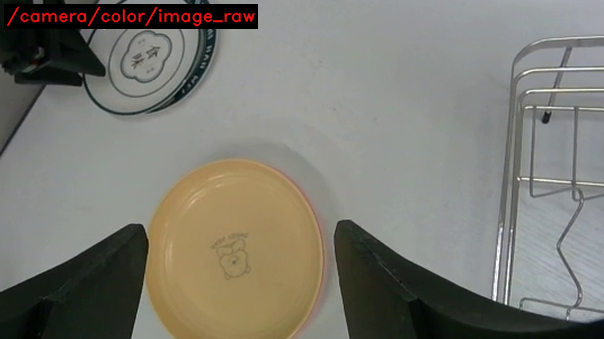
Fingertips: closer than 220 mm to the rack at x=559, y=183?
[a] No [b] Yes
a
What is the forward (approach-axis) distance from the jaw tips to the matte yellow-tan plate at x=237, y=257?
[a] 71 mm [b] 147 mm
b
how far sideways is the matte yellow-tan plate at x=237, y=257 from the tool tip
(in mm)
13 mm left.
